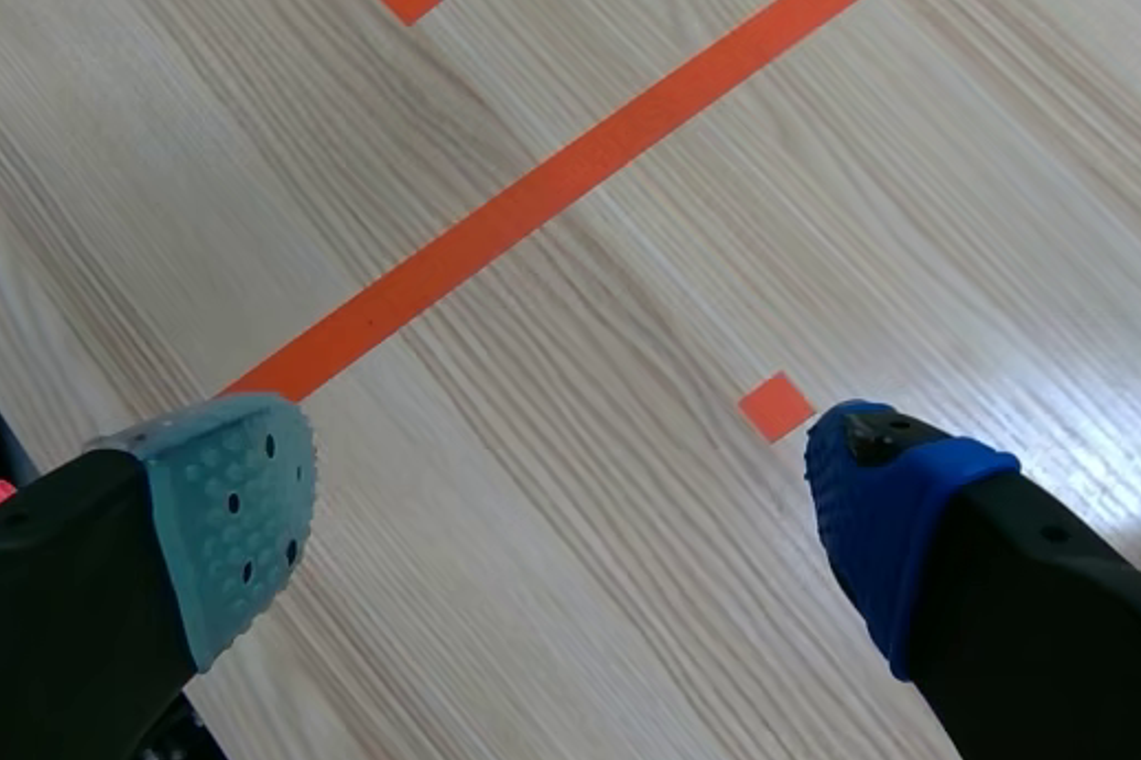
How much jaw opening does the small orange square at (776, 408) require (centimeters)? Close to 2.0 centimeters.
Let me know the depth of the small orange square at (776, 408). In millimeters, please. Roughly 303 millimeters.
